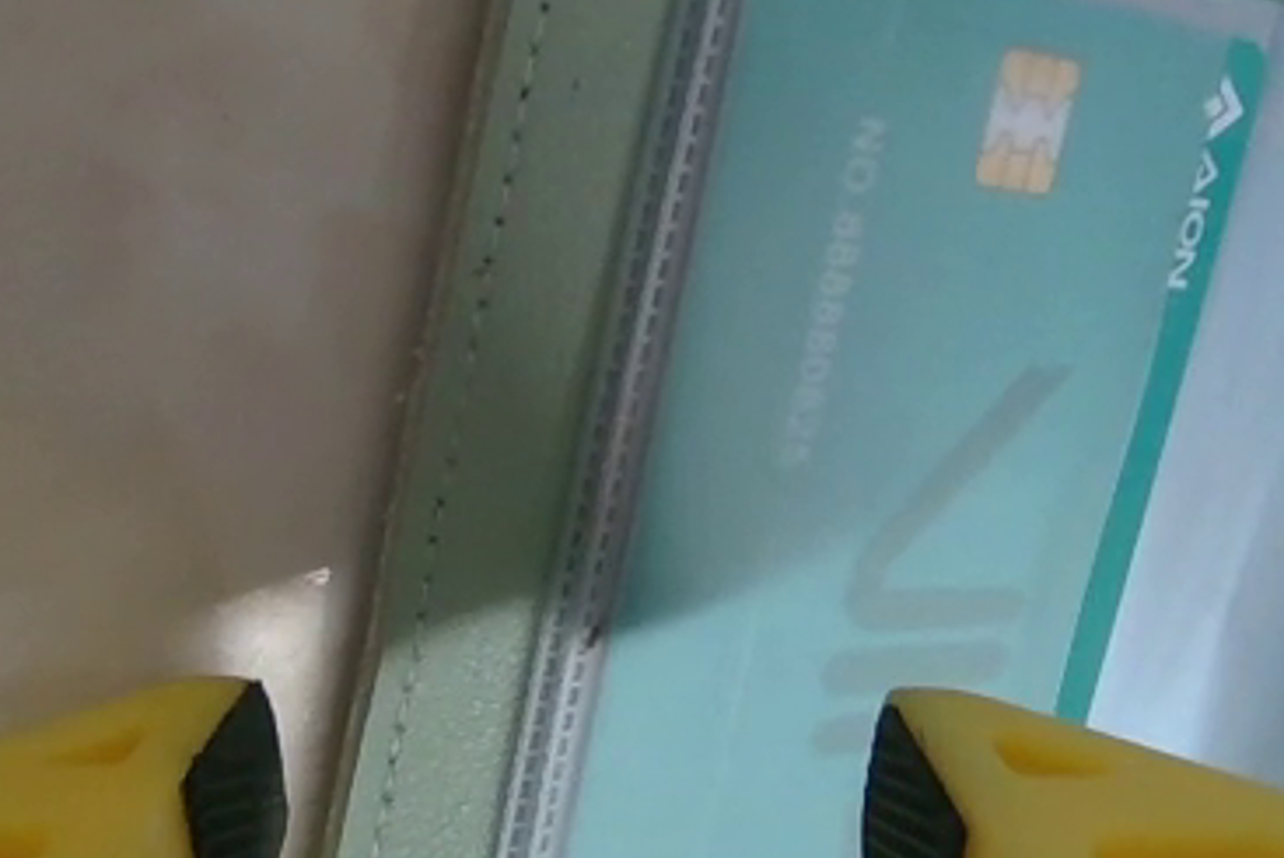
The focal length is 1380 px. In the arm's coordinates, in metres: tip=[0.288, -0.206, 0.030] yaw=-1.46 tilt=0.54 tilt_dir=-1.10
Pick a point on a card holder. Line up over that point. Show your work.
Card holder: at (481, 446)
Where the gripper would land: (492, 661)
Error right in the picture ≈ 0.001 m
Error up in the picture ≈ 0.017 m
Picture right, in the arm's axes = (cos(yaw), sin(yaw)) = (cos(-1.46), sin(-1.46)) = (0.111, -0.994)
Picture up, in the arm's axes = (-sin(yaw), cos(yaw)) = (0.994, 0.111)
Move = error right × picture right + error up × picture up = 0.001 × (0.111, -0.994) + 0.017 × (0.994, 0.111) = (0.017, 0.001) m
Target = tip + move = (0.288, -0.206) + (0.017, 0.001) = (0.305, -0.205) m
Distance to move = √(0.017² + 0.001²) = 0.017 m
Lined up to begin with (within 0.02 m)? 0.017 < 0.02, so yes
